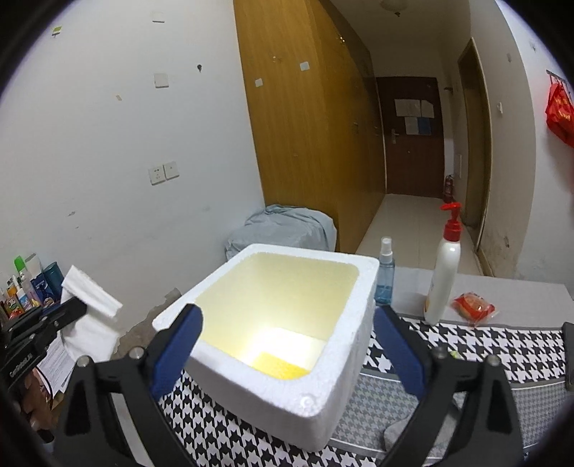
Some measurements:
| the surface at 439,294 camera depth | 0.9 feet |
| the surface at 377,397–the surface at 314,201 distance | 4.5 feet |
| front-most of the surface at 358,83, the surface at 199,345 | The surface at 199,345 |
